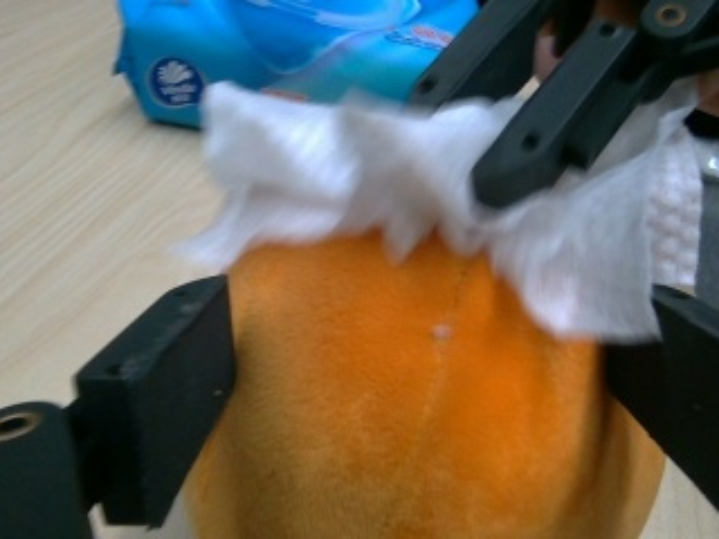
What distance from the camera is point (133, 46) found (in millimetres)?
265

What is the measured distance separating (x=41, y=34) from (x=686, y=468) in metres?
0.472

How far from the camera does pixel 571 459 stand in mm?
82

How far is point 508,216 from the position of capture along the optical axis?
9.0 centimetres

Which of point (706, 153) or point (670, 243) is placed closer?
point (670, 243)

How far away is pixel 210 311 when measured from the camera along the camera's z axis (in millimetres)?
79

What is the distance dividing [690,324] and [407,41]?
0.218 meters

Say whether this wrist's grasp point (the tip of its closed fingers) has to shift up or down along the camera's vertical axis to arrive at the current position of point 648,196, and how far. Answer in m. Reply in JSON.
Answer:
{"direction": "up", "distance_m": 0.021}

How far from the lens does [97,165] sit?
0.274 m

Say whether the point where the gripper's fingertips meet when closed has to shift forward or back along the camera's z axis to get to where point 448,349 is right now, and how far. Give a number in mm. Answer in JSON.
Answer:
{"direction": "back", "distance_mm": 24}

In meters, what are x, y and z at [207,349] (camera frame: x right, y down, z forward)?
(-0.024, 0.013, 0.078)

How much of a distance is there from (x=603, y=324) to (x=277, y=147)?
67 millimetres

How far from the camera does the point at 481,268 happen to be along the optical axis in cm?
9.4

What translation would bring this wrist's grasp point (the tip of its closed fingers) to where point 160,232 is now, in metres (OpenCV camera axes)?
(-0.110, -0.025, 0.127)

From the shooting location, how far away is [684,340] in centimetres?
6.9

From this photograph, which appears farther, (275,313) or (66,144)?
(66,144)

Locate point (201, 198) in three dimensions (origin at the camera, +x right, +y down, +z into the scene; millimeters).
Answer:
(-83, -37, 258)

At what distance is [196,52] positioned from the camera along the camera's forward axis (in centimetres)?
25.9

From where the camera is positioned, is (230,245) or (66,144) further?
(66,144)

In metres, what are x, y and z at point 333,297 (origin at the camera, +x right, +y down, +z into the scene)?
(-0.005, 0.006, 0.097)

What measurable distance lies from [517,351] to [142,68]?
267mm

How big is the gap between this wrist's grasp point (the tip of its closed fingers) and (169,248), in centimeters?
16.0

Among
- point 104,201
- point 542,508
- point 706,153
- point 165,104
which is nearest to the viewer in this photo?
point 542,508

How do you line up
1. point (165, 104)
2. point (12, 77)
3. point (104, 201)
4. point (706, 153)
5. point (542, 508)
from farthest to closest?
point (706, 153), point (12, 77), point (165, 104), point (104, 201), point (542, 508)

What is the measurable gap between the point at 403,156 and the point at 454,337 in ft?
0.113

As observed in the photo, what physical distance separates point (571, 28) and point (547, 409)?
0.314 ft

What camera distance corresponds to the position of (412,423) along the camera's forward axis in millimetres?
85
